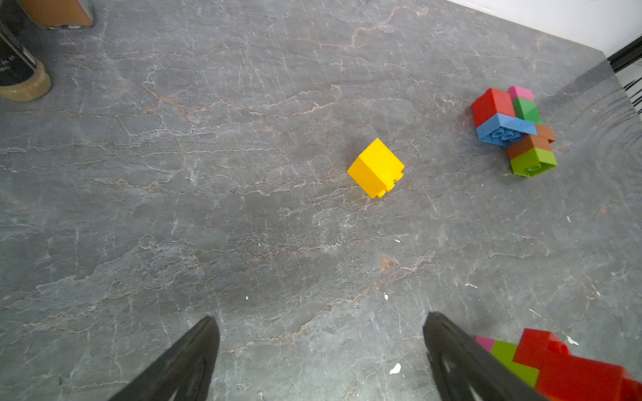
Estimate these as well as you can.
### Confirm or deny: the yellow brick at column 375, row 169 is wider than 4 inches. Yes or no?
No

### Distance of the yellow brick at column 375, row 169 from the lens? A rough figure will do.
8 inches

